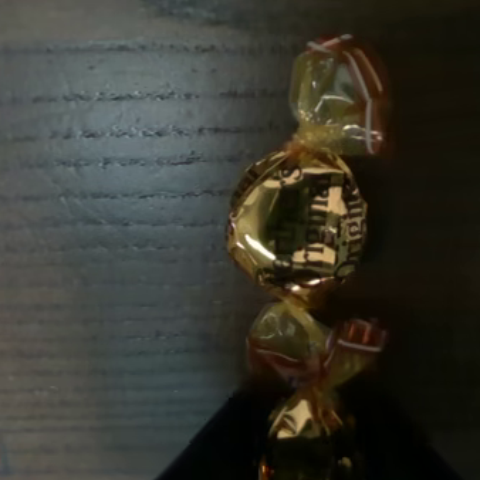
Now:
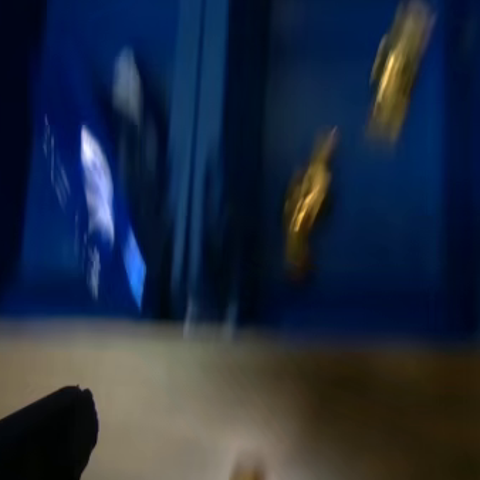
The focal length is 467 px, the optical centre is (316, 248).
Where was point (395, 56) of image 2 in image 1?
out of view
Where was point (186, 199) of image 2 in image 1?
moved
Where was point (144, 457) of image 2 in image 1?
out of view
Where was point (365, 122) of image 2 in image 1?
out of view
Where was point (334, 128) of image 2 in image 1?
out of view
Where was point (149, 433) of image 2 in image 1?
out of view
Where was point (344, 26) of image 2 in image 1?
out of view
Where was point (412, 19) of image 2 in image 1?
out of view
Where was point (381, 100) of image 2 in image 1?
out of view
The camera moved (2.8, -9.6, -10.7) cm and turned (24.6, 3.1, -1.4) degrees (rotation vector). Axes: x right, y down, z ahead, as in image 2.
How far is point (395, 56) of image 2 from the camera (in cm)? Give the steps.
Match in image 1: out of view, so can't triangulate
Estimated depth ~ 21.5 cm
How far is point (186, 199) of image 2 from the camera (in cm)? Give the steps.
Match in image 1: it moved, so can't triangulate
Estimated depth ~ 12.4 cm
